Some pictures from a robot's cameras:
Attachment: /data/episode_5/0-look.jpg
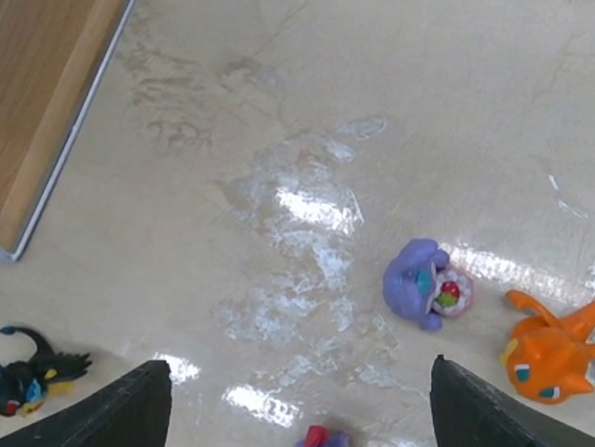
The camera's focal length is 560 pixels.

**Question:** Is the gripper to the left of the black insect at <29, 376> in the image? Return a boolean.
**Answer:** False

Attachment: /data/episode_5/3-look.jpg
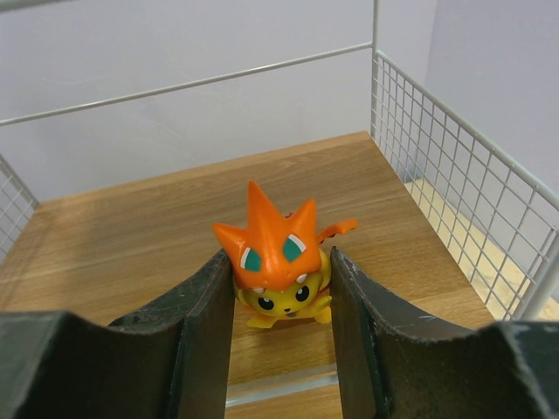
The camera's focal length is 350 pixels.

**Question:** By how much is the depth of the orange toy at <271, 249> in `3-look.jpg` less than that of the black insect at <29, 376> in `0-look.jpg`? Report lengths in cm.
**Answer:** 24.5 centimeters.

